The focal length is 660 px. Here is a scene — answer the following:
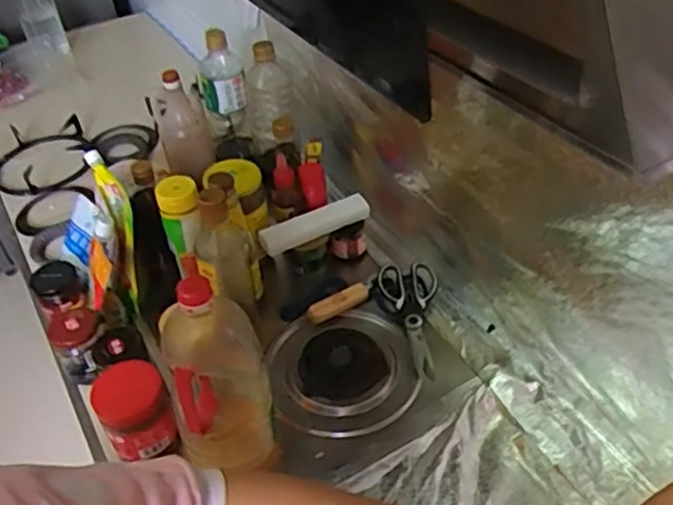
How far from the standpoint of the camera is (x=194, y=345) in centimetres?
70.3

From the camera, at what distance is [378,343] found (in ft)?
3.011

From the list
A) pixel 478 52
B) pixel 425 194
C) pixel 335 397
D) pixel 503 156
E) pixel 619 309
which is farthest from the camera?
pixel 425 194

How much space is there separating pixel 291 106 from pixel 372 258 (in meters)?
0.294

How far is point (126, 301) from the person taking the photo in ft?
3.223

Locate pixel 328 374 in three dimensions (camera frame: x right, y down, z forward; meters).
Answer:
(-0.010, 0.161, 0.876)

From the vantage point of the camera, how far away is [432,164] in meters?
0.899

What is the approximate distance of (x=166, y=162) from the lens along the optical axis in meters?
1.256

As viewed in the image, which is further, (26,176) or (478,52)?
(26,176)

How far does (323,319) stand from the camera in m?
0.953

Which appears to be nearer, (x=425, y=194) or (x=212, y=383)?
(x=212, y=383)

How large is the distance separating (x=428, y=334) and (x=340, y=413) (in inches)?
6.78

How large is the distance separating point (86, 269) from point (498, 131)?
64.6cm

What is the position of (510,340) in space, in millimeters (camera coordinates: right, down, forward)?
(244, 124, 924)

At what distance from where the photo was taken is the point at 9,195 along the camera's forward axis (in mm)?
1229

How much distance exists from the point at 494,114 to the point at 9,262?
182.7 cm

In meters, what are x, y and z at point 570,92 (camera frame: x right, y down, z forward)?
(0.162, -0.110, 0.455)

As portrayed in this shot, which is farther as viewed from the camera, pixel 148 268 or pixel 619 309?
pixel 148 268

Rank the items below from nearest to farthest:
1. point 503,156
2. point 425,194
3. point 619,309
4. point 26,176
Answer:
point 619,309 → point 503,156 → point 425,194 → point 26,176

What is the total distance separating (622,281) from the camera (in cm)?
68.0

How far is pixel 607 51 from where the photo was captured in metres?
0.381

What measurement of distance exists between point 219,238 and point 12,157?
2.427 feet

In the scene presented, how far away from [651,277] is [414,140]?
386 mm
